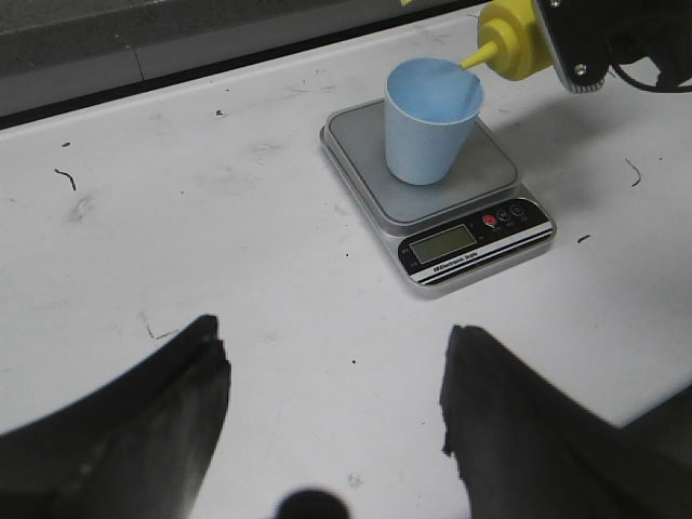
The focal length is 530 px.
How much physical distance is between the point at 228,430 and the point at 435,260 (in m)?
0.20

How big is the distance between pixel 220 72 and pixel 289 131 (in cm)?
11.9

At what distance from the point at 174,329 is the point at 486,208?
0.909ft

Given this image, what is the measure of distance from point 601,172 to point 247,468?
422 millimetres

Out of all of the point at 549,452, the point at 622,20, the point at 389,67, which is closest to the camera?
the point at 549,452

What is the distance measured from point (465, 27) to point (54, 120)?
479 mm

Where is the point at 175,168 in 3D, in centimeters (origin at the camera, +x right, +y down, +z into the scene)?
(-16.1, -6.3, 50.2)

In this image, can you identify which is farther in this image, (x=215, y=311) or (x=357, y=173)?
(x=357, y=173)

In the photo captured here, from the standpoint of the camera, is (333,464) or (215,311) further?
(215,311)

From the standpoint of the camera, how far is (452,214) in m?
0.45

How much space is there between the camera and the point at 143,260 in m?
0.44

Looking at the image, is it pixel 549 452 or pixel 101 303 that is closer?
pixel 549 452

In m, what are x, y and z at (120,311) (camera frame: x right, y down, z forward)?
(-0.175, 0.059, 0.413)

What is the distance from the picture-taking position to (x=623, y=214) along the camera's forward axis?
19.57 inches

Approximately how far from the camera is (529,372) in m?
0.09

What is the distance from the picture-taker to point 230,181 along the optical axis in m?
0.50

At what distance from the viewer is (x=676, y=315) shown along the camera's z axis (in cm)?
43.6

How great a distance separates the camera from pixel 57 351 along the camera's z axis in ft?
1.28

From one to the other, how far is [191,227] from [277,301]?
0.11m

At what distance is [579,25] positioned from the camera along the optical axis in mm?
320

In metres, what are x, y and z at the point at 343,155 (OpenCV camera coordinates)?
(-0.003, -0.072, 0.473)

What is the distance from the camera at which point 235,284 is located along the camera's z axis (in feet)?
1.42

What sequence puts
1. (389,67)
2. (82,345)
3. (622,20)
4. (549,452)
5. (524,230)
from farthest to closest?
(389,67) > (524,230) > (82,345) > (622,20) > (549,452)
